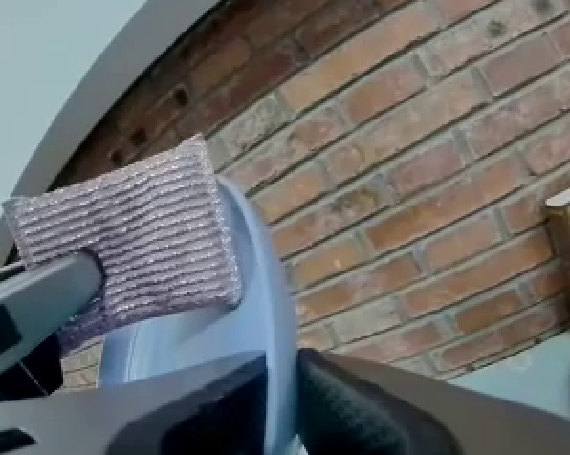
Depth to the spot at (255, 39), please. approximately 14.4 inches
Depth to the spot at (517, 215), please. approximately 12.5 inches
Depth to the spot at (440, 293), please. approximately 14.8 inches
